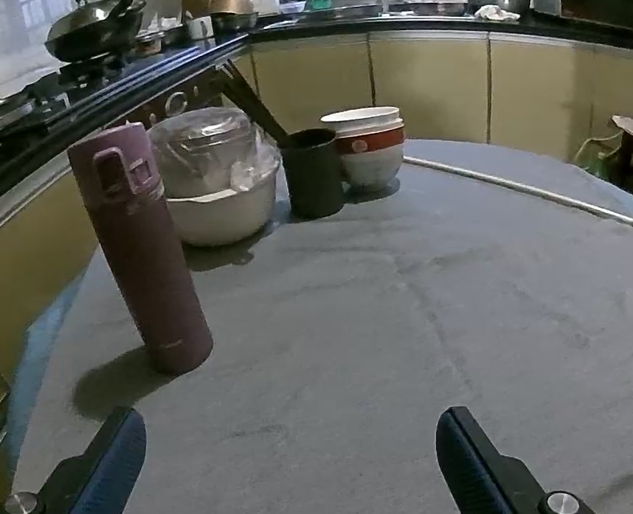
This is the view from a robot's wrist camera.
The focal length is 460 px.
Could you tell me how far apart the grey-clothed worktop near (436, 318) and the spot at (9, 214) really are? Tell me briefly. approx 56.4 cm
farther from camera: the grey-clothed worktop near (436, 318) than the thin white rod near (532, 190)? No
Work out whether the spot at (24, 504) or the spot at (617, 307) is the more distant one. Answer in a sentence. The more distant is the spot at (617, 307).
